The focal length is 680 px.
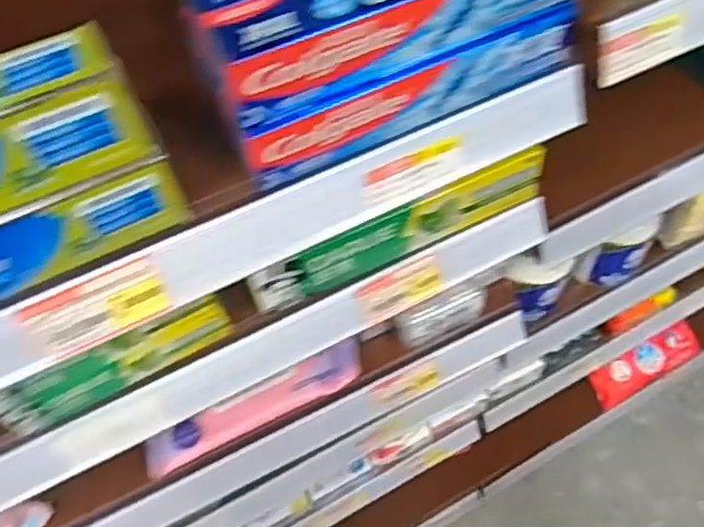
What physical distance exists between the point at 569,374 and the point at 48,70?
1.077 metres

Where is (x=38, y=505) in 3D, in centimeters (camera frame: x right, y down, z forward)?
(-26.8, 20.6, 62.5)

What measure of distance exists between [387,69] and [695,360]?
5.089 feet

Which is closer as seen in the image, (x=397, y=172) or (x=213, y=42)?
(x=213, y=42)

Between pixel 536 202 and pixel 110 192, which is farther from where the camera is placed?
pixel 536 202

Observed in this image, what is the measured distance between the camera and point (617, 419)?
1592 mm

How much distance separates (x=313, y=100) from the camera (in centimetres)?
34.9

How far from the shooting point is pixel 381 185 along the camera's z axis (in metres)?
0.410

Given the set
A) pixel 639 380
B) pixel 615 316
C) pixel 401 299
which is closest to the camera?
pixel 401 299

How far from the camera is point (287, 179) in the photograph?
14.96 inches

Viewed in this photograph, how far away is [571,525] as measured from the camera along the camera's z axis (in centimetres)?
159.1

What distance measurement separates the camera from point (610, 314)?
1097 millimetres

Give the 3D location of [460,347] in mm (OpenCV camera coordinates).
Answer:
(111, 84, 696)

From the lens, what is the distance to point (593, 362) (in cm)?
121.4

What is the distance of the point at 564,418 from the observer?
150.5cm

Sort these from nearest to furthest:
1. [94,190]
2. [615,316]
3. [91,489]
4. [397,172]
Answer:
[94,190] → [397,172] → [91,489] → [615,316]

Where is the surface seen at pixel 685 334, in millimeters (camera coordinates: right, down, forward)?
(743, 157, 1494)

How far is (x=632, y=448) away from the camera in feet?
5.351

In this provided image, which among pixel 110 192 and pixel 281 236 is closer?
pixel 110 192

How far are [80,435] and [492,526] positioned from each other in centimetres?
128.2

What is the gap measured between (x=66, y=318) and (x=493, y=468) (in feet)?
4.077

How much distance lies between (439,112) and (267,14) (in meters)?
0.123

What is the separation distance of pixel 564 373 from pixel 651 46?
0.847m
